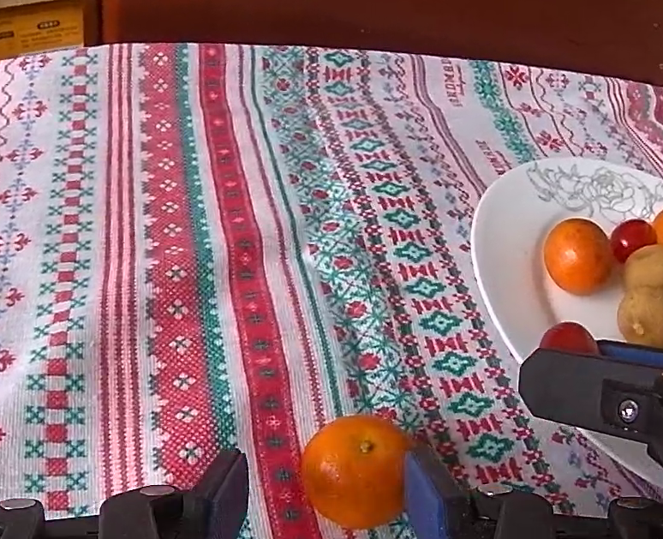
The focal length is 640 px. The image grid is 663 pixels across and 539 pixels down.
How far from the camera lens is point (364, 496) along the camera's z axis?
0.16 m

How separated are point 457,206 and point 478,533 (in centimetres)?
20.6

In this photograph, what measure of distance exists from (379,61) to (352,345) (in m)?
0.19

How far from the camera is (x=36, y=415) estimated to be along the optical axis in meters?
0.18

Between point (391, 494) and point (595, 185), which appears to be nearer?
point (391, 494)

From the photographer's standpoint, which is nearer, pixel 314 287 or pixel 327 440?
pixel 327 440

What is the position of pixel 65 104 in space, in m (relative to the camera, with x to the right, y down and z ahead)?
(-0.131, -0.083, 0.292)

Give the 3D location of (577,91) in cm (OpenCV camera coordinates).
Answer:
(16.3, -12.0, 39.2)

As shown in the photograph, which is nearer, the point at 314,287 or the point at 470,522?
the point at 470,522

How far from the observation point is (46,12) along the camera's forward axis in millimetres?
434

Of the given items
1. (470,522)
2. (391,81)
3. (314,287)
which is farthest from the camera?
(391,81)

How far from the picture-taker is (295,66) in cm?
33.3

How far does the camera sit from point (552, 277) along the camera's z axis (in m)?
0.25

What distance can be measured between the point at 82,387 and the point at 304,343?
0.248 ft

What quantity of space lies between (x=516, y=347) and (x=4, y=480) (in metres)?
0.17

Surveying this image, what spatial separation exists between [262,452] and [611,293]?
0.545 feet

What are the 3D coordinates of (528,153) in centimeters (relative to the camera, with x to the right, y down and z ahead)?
(10.9, -6.5, 33.9)

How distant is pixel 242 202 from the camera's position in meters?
0.27

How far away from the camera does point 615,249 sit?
0.27 metres

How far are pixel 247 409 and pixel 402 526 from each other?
59mm

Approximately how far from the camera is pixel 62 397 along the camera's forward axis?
18.5cm

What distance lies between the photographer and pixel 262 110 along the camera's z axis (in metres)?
0.32

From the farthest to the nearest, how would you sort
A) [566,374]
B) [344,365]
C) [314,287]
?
[314,287] > [344,365] > [566,374]
